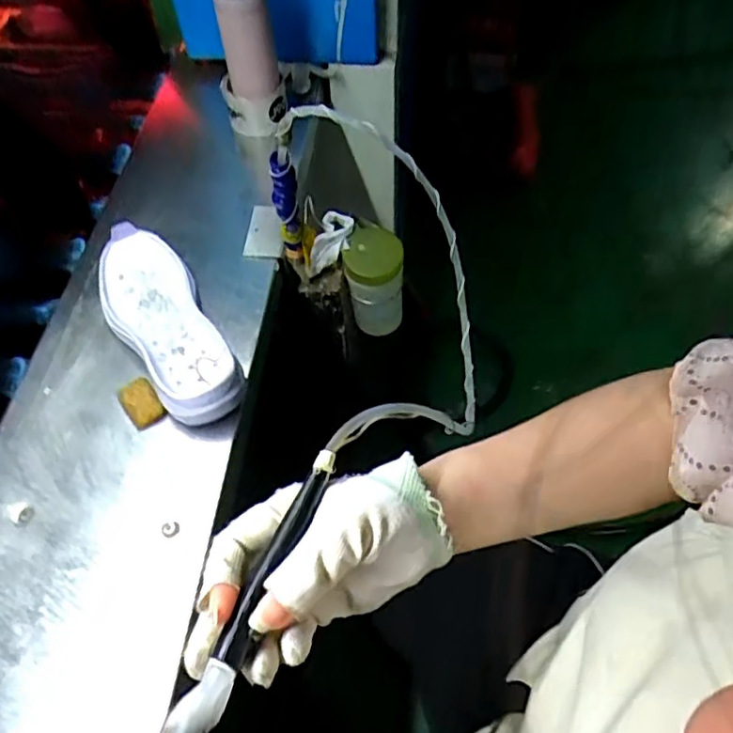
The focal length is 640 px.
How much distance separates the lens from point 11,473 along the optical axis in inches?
23.55

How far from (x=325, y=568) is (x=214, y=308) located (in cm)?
49.1

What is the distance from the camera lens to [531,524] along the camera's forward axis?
1.233ft

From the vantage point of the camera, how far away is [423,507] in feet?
1.071

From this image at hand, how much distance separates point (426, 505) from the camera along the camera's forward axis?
12.88 inches

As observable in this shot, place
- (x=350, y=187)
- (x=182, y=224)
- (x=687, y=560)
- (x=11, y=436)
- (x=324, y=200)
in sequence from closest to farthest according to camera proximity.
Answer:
(x=687, y=560)
(x=11, y=436)
(x=182, y=224)
(x=350, y=187)
(x=324, y=200)

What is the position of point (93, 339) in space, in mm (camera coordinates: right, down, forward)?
(-296, -29, 689)

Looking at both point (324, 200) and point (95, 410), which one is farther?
point (324, 200)

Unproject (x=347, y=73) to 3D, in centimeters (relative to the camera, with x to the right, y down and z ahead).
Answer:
(-2.8, -42.5, 92.3)

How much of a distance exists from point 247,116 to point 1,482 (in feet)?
1.824

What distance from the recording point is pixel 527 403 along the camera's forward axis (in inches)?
59.02

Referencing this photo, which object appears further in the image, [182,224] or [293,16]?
[293,16]

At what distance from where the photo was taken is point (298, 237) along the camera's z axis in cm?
72.1

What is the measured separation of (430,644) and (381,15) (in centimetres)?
93.7

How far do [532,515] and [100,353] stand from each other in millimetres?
501

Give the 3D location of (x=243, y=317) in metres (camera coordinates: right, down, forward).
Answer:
(-0.138, -0.056, 0.718)

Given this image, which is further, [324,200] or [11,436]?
[324,200]

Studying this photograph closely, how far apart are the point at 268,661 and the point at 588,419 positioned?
0.233 metres

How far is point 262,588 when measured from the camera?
28.9 centimetres

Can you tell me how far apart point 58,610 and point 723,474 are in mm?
504

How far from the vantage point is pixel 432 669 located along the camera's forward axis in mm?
611

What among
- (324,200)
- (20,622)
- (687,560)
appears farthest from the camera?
(324,200)

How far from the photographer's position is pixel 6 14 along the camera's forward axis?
44.42 inches
